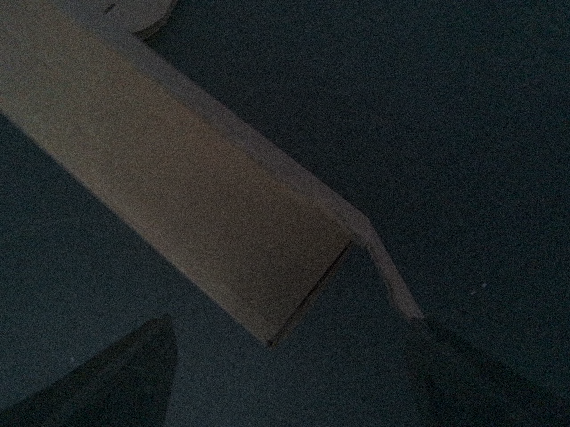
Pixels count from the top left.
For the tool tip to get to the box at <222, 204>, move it 1.1 in left, 0.5 in up and 2.3 in forward.
